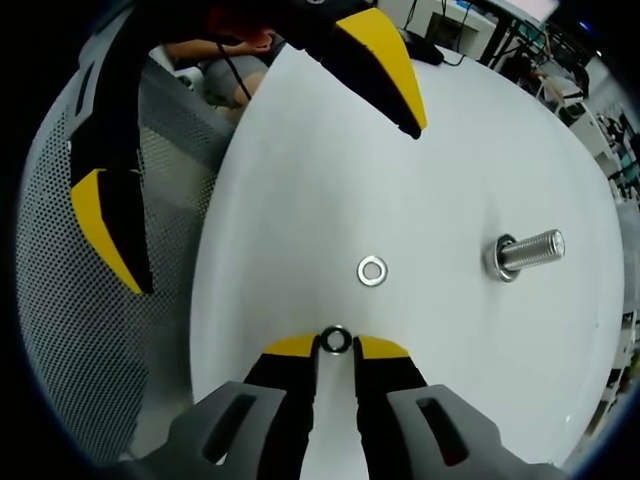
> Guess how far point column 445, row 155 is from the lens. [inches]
5.9 in.
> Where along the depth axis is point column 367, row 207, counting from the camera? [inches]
5.5 in.
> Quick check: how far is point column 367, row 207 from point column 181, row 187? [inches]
5.9 in.
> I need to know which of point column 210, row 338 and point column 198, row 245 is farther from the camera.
Point column 198, row 245.
